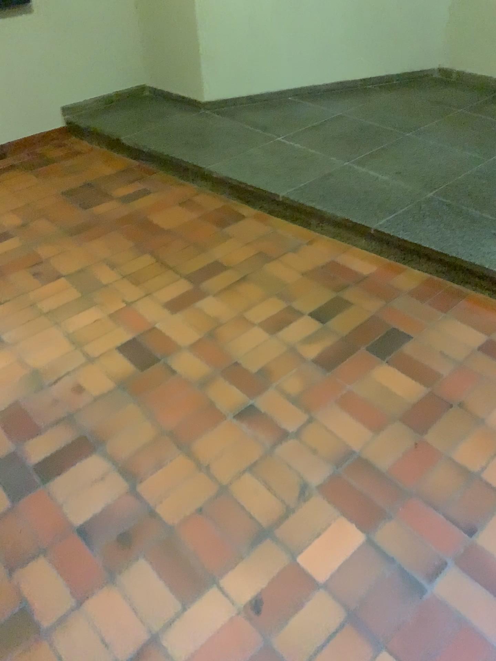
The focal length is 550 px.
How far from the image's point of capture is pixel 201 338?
2.27 m

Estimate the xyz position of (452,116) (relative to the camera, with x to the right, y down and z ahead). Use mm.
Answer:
(1363, -1377, 3656)

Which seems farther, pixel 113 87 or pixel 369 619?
pixel 113 87

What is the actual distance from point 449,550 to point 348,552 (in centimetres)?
28

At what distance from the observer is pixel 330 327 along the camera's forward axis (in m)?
2.29

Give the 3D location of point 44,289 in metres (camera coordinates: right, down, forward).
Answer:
(-0.95, -0.16, 2.59)

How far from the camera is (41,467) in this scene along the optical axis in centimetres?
180

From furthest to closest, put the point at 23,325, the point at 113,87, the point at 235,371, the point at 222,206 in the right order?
the point at 113,87 → the point at 222,206 → the point at 23,325 → the point at 235,371

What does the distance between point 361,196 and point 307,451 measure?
1.54 meters

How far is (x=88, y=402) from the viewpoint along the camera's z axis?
6.61ft

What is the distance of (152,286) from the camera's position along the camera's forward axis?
2.57 metres

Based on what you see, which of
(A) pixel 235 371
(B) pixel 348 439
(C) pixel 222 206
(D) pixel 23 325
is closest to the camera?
(B) pixel 348 439

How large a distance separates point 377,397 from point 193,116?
8.72ft

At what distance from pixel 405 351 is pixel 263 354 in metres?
0.56

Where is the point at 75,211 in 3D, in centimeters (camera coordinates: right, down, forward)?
(-99, -64, 316)

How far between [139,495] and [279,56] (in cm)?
326

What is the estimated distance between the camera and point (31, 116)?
12.2 ft

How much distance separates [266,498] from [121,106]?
3.30 metres

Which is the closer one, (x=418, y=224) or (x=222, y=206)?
(x=418, y=224)

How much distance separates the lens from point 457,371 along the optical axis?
206 cm

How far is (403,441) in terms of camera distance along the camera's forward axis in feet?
6.00

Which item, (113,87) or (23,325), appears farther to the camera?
(113,87)

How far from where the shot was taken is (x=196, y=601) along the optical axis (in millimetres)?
1459
